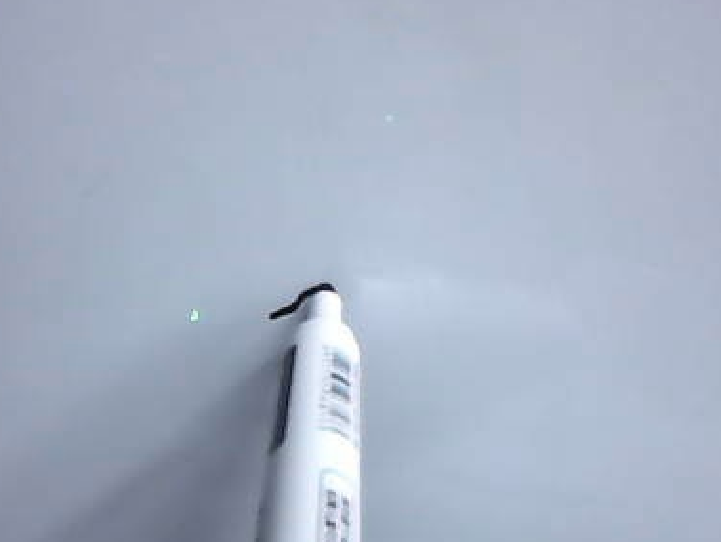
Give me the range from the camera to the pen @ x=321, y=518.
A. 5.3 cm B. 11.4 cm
B

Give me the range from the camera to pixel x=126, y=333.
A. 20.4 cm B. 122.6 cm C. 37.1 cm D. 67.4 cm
A

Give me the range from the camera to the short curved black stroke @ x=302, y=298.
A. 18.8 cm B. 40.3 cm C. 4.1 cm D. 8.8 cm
A

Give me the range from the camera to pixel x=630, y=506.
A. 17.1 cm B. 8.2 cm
A

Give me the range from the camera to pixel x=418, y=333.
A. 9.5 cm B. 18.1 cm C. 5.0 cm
B

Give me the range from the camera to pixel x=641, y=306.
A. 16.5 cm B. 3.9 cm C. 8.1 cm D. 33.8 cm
A

